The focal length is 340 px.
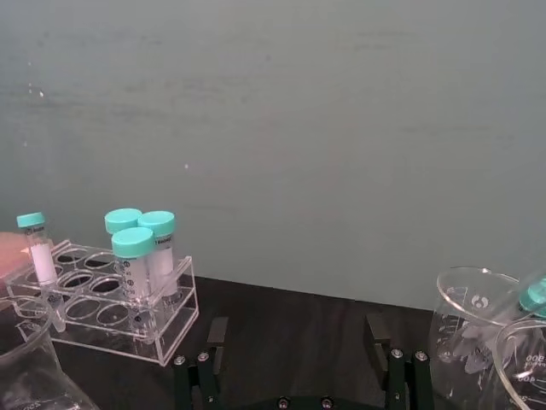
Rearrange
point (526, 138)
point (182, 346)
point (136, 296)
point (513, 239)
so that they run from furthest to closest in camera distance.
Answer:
point (513, 239)
point (526, 138)
point (182, 346)
point (136, 296)

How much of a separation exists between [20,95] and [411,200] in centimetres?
83.7

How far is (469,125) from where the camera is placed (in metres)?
0.549

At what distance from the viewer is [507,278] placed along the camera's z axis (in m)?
0.285

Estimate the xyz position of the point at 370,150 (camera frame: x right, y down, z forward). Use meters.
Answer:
(0.175, -0.098, 0.600)

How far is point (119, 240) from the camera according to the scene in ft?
0.901

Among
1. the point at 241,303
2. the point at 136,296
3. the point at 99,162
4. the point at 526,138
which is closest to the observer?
the point at 136,296

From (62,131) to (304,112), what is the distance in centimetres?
53.3

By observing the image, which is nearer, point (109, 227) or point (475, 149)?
point (109, 227)

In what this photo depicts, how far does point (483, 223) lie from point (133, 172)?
2.309 feet

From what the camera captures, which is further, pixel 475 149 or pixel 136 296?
pixel 475 149

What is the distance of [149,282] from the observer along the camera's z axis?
0.962 feet

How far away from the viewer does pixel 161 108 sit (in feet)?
2.151

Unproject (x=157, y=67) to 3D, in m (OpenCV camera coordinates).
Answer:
(-0.216, -0.260, 0.626)

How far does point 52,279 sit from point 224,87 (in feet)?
1.401

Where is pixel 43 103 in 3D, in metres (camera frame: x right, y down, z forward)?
(-0.492, -0.218, 0.713)

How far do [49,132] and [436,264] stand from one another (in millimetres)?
865

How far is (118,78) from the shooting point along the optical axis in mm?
652

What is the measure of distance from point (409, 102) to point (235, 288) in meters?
0.413

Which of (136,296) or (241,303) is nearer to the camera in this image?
(136,296)

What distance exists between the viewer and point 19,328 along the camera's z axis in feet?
1.139

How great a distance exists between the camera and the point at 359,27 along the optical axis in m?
0.528

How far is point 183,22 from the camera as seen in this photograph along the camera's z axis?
1.916 ft
